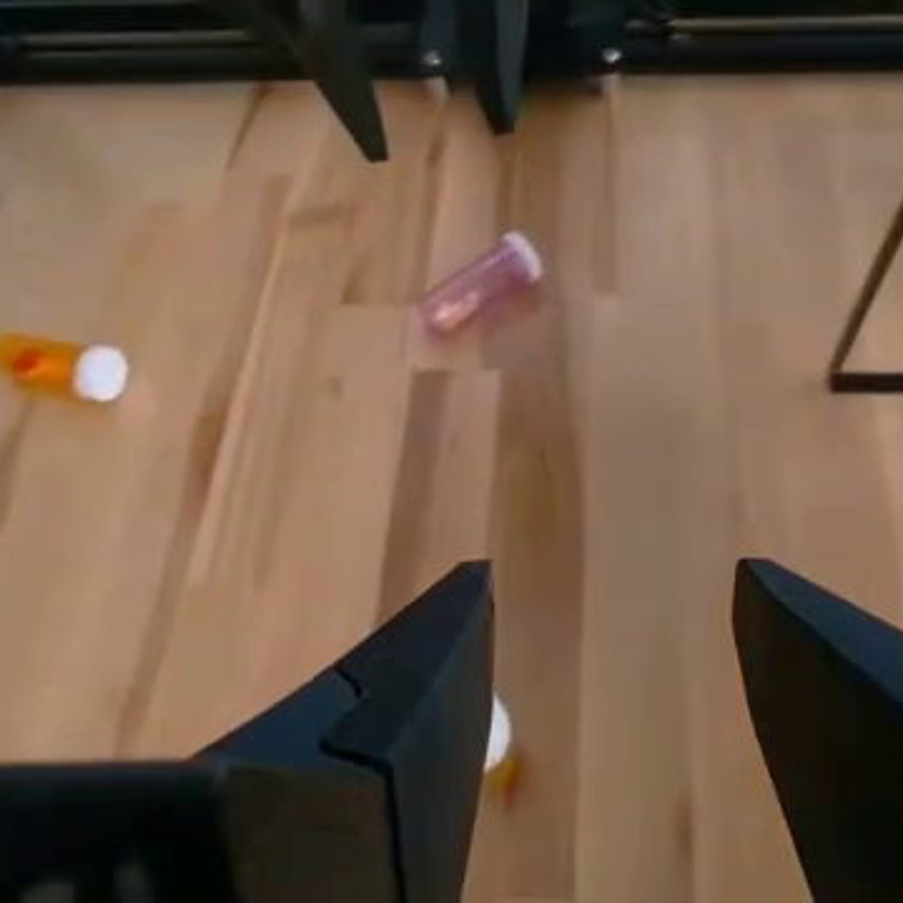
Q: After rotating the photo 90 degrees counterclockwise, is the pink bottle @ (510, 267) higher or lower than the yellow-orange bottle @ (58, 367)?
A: higher
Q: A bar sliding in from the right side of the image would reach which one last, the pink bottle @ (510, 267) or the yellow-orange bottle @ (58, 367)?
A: the yellow-orange bottle
